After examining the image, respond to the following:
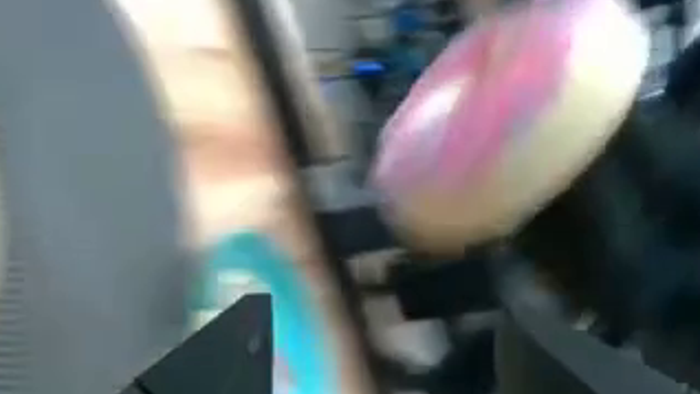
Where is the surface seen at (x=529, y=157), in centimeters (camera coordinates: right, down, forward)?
(5.0, -1.1, 20.3)

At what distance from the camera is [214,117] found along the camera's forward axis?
542 mm

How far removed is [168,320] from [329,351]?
187 mm

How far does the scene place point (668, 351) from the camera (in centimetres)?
22.5

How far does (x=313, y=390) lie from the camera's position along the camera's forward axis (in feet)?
1.630

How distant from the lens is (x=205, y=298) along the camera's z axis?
45.1 centimetres

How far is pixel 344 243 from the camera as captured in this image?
0.661 metres

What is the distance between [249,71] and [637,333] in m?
0.459

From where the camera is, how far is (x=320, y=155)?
0.690 m

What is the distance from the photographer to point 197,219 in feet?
1.555

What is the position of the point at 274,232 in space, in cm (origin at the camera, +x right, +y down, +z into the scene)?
(-6.1, 2.8, 56.1)

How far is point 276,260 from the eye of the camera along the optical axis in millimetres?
542

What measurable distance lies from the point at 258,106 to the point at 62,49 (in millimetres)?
219

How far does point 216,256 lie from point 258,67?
225 millimetres

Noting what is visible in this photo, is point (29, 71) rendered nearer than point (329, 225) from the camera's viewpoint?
Yes

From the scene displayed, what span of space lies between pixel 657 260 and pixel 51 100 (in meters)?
0.318

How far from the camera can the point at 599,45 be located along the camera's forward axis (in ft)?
0.671

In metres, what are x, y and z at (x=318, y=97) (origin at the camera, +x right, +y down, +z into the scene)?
(-0.034, -0.101, 0.733)

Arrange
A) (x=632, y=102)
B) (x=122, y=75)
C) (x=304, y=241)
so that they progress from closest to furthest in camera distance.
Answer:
(x=632, y=102) → (x=122, y=75) → (x=304, y=241)

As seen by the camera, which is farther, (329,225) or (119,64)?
(329,225)

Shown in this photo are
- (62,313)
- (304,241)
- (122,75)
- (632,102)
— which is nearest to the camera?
(632,102)

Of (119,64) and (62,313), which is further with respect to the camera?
(119,64)

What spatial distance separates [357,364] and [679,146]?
432mm
